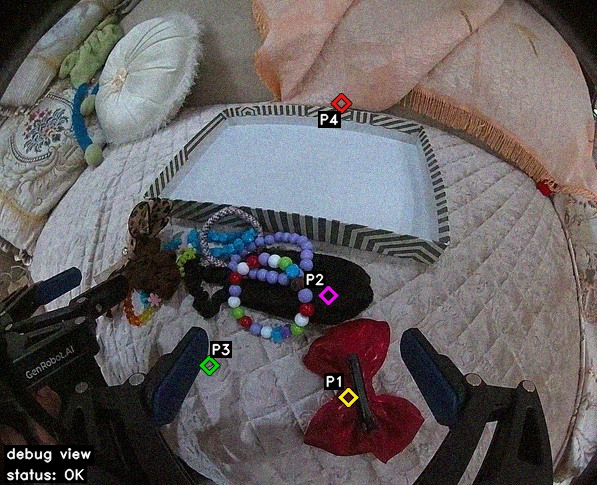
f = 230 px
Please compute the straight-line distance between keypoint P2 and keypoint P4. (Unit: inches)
approx. 15.2 inches
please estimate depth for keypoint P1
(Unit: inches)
approx. 5.1 inches
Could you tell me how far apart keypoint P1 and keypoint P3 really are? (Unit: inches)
approx. 4.3 inches
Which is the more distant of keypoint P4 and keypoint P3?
keypoint P4
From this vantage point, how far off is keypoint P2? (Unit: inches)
approx. 5.9 inches
